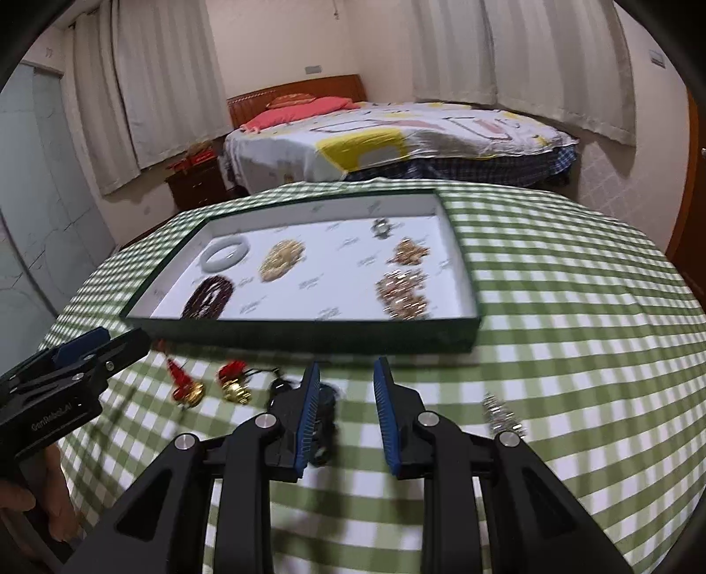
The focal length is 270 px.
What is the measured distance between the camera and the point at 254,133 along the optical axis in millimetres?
1529

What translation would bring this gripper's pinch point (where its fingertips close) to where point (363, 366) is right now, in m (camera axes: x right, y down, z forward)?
(0.012, 0.005, 0.046)

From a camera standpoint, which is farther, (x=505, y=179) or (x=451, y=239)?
(x=505, y=179)

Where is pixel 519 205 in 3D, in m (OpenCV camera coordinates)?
(0.247, -0.138, 0.307)

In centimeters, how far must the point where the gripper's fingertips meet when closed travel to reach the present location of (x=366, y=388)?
4.0

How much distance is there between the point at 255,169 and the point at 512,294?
1.182 m

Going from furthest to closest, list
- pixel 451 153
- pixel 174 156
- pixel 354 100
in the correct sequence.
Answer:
pixel 354 100 → pixel 174 156 → pixel 451 153

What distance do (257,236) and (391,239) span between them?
17.8cm

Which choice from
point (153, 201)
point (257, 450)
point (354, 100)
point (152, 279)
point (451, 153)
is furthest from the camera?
point (354, 100)

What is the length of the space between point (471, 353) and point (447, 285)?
0.230ft

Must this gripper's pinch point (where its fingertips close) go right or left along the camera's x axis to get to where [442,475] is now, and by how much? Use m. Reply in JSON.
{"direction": "right", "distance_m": 0.021}

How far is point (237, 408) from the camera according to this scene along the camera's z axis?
164mm

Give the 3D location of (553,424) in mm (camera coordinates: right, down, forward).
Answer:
(126, 73, 114)

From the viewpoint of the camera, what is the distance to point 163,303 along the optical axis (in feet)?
0.891

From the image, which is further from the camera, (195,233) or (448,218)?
(195,233)

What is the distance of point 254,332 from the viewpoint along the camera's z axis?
0.181m

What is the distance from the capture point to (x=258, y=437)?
6.5 cm

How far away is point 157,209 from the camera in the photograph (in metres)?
1.974

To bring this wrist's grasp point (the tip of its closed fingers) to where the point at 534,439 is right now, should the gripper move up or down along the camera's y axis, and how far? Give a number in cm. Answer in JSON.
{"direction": "down", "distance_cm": 4.2}

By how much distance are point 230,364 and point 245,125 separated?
232.0 cm

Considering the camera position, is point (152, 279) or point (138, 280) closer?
point (152, 279)

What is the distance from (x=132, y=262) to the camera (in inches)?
16.13

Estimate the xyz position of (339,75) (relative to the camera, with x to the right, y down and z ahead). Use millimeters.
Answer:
(-43, -2326, 2043)

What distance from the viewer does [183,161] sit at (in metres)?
1.672

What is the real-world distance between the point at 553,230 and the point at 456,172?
48.8cm

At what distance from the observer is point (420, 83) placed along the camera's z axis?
4.931 ft

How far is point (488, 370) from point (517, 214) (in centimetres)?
25.3
